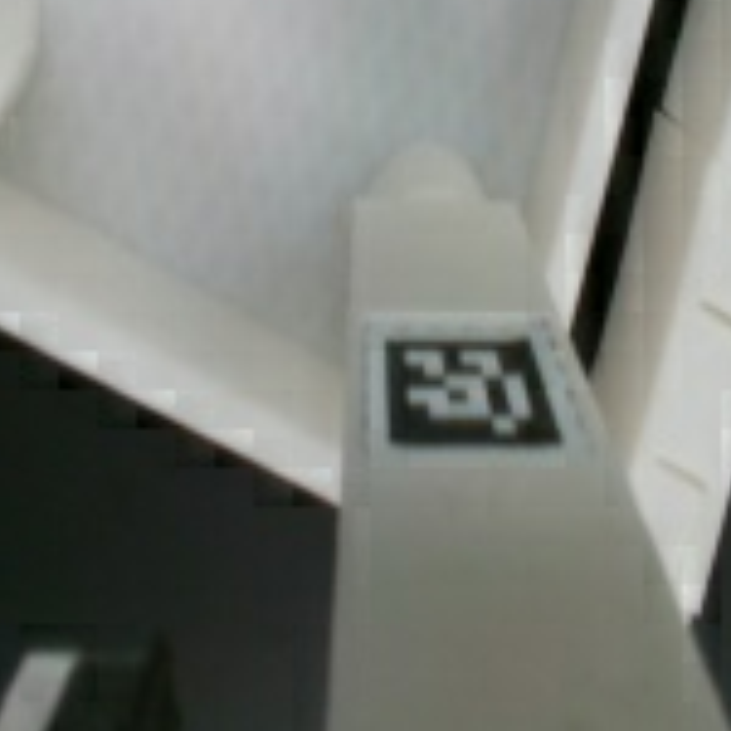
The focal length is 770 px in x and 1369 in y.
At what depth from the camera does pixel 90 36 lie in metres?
0.166

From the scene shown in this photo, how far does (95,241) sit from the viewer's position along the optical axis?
169 millimetres

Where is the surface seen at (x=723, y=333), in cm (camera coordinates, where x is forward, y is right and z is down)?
(15.0, 7.2, -0.4)

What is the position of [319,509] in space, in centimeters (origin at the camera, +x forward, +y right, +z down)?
(19.0, -1.1, 2.0)

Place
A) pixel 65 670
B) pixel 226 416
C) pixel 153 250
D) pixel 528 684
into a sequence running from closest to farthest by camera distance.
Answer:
pixel 528 684, pixel 65 670, pixel 226 416, pixel 153 250

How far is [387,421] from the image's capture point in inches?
3.53

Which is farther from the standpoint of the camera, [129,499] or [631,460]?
[129,499]

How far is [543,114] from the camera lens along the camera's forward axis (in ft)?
0.552

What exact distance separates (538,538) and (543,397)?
2.0 cm

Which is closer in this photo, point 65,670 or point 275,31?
point 65,670

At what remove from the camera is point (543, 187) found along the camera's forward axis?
0.160 m

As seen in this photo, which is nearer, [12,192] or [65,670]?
[65,670]

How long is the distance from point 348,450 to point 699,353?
9.5 cm

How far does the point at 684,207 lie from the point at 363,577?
0.110 m

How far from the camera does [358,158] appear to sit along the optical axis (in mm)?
171

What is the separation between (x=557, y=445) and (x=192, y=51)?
10.8 centimetres

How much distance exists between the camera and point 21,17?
0.503 ft

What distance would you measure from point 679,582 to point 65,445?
14.0 centimetres

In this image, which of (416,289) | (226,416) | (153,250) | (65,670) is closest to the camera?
(65,670)

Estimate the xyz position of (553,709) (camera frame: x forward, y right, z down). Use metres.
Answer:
(0.060, 0.015, 0.015)

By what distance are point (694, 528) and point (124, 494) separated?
5.11 inches

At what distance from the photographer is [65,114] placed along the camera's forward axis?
169mm

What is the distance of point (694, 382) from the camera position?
0.153 meters
